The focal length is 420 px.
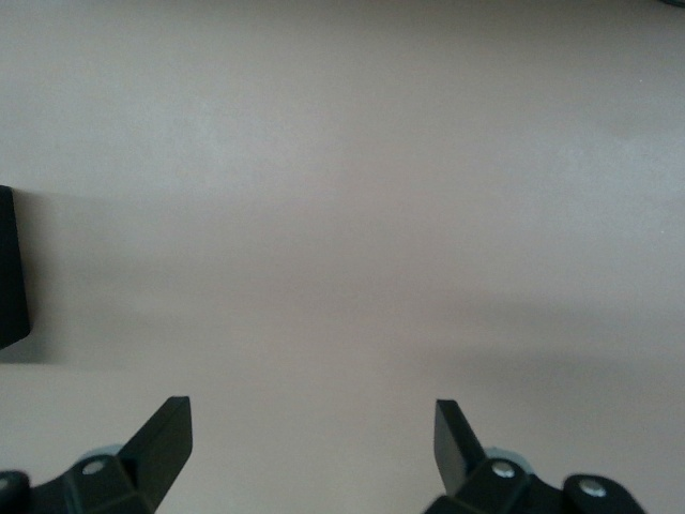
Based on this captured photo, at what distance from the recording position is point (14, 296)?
1.899ft

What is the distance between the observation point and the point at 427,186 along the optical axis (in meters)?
0.548

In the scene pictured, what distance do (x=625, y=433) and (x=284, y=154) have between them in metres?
0.607

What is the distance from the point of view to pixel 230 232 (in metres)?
0.573

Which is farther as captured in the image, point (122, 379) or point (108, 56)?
point (122, 379)

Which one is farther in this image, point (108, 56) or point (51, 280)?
point (51, 280)

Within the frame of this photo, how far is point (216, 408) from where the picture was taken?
1.991 feet

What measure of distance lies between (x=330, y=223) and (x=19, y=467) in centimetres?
61.6

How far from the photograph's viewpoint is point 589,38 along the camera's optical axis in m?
0.512

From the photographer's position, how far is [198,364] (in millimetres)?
600

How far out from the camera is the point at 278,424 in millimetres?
603

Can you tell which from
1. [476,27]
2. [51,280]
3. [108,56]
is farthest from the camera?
[51,280]

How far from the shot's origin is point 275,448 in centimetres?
60.9

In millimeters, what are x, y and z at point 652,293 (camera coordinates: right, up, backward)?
(408, -47, -545)

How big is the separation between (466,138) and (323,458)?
49.3 cm

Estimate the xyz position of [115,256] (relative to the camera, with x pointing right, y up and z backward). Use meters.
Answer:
(-0.329, 0.003, -0.589)

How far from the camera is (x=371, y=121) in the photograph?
54.2 centimetres

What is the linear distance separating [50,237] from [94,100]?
205 millimetres

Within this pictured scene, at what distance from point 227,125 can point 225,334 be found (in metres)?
0.290

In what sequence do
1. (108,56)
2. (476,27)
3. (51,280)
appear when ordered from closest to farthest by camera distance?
(476,27) < (108,56) < (51,280)

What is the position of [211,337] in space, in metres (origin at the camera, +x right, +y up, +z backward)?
(-0.192, -0.114, -0.594)

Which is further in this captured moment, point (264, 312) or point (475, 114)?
point (264, 312)

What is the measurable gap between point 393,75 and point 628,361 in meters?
0.497
